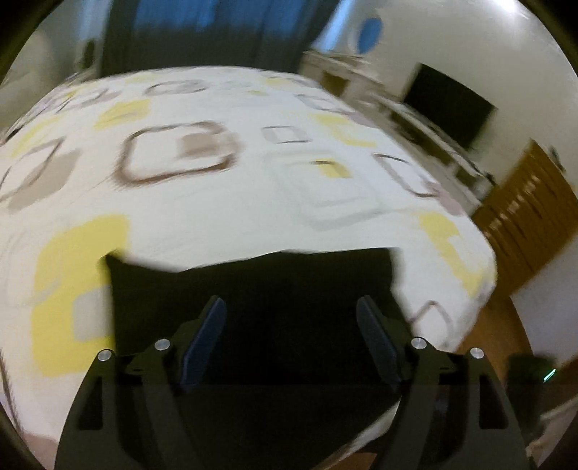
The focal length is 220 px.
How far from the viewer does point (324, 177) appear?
0.447 metres

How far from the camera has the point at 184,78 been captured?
0.713 m

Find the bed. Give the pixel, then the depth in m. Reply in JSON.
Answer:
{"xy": [224, 209], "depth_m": 0.311}

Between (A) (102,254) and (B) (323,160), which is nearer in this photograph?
(A) (102,254)

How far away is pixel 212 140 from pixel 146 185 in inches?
7.45

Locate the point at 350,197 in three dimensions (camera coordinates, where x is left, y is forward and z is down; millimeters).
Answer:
(-122, 429, -91)

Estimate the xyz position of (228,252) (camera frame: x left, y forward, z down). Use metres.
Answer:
(0.075, 0.265, 0.011)

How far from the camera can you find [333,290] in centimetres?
26.2

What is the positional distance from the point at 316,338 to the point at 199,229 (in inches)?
7.81

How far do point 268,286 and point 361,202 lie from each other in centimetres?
28.6

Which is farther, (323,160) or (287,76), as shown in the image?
(287,76)

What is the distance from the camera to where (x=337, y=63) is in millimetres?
1813

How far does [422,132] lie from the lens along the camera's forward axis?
1434 millimetres

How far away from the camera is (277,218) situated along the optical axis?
1.077ft

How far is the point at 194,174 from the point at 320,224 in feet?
0.741

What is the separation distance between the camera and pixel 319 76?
2.032 metres

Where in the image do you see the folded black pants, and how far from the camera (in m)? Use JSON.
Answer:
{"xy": [252, 289], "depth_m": 0.232}

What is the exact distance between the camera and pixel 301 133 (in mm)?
561

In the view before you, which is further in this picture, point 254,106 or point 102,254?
point 254,106
